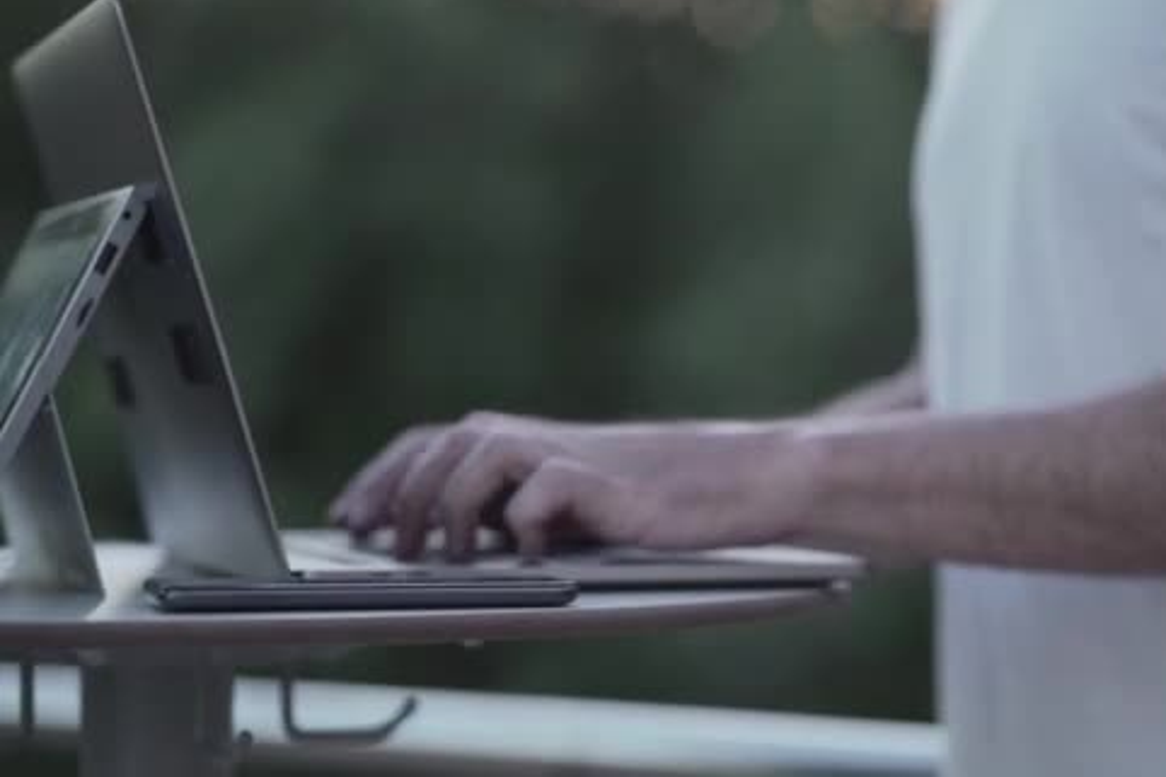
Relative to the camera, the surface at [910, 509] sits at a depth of 1.198 m.
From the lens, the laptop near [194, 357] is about 1.103 m away.
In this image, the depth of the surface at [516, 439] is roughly 1.167 m.
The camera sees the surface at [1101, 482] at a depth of 1.192 m.
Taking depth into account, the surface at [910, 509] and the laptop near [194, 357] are 0.263 m apart.
